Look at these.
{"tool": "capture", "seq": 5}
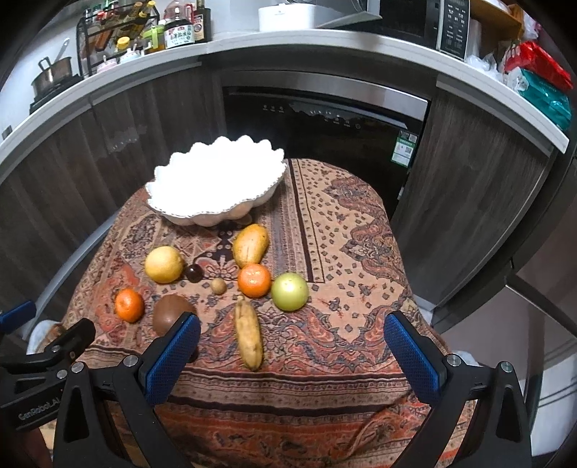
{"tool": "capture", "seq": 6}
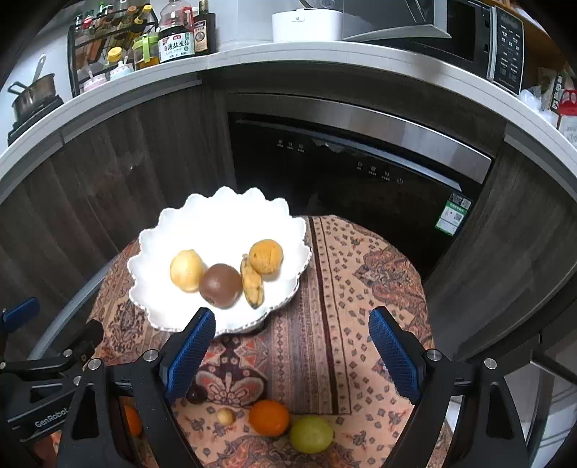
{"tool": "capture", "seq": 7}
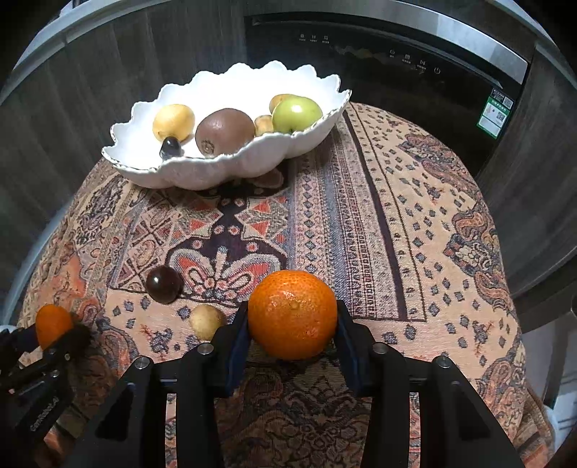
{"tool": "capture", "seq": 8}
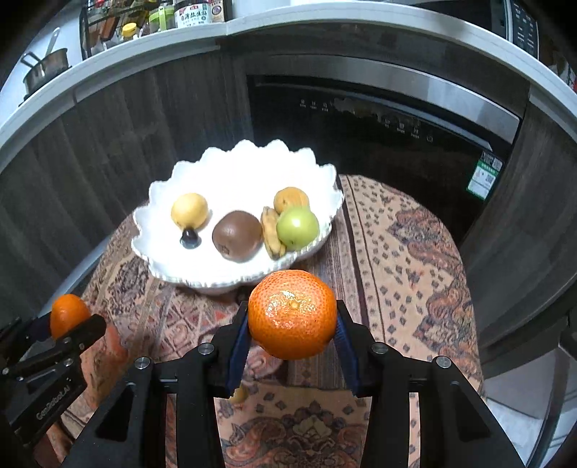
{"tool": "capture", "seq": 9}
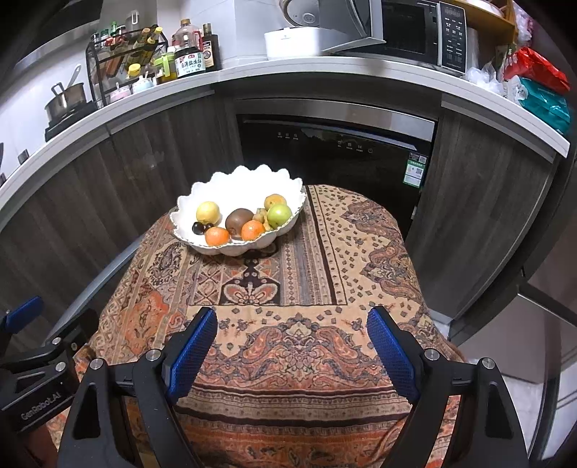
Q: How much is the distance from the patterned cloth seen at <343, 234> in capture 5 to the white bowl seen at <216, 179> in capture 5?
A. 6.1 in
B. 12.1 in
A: B
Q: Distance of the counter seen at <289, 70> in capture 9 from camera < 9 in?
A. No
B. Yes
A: A
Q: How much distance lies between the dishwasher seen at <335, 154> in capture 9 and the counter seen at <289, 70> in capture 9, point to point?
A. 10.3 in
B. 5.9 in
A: A
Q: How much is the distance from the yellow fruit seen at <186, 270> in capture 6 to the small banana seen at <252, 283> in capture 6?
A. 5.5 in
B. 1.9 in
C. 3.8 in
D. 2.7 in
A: C
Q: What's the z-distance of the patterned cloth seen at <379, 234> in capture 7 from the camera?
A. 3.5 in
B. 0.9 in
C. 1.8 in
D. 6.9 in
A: D
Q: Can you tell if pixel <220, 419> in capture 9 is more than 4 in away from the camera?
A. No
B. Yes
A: B
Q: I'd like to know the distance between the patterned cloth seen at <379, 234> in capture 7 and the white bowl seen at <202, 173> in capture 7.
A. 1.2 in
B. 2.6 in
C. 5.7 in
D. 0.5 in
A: C
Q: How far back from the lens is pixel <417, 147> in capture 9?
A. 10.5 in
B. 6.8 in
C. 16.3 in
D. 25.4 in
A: C
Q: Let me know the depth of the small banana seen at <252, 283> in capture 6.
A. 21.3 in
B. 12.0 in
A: B
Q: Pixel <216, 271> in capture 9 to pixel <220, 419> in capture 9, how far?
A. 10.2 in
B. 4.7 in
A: A
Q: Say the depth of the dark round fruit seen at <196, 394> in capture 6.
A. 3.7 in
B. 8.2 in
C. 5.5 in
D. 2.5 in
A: B
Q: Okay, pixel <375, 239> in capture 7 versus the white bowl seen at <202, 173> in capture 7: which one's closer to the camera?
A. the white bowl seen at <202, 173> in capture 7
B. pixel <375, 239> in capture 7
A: A
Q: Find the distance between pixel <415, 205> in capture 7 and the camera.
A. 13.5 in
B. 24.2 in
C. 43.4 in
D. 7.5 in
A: D
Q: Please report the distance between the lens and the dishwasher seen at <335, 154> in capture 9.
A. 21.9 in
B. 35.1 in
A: A
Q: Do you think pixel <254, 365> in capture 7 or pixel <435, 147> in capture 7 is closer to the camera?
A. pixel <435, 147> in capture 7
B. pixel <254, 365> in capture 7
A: B
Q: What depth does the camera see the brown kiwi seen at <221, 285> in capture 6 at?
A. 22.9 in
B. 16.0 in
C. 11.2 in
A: C
